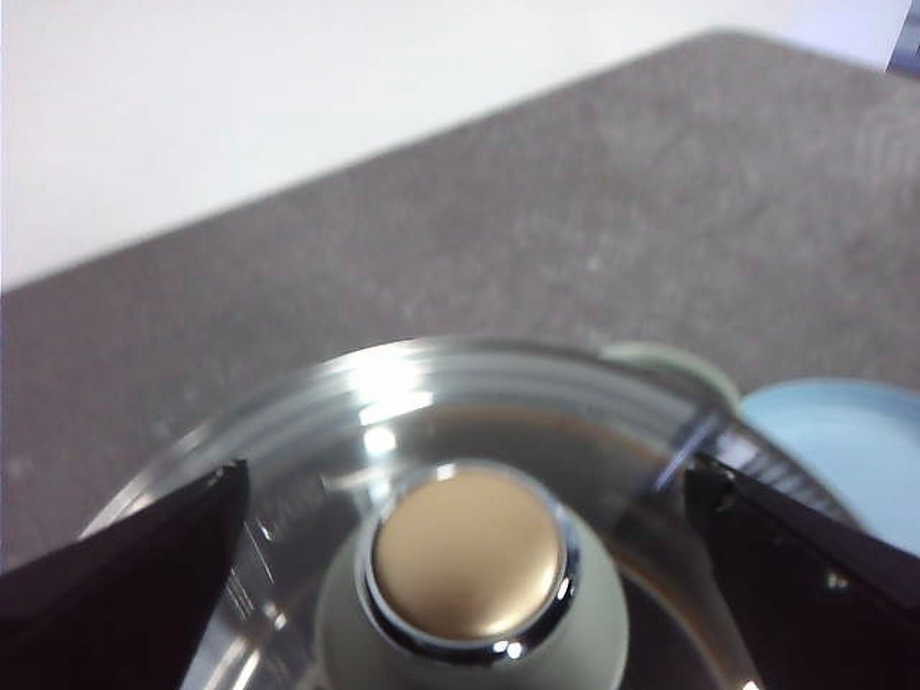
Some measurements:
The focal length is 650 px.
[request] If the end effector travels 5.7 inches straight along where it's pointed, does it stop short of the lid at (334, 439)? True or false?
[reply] false
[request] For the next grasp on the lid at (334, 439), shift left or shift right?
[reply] left
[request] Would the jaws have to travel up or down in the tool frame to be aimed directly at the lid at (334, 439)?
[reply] down
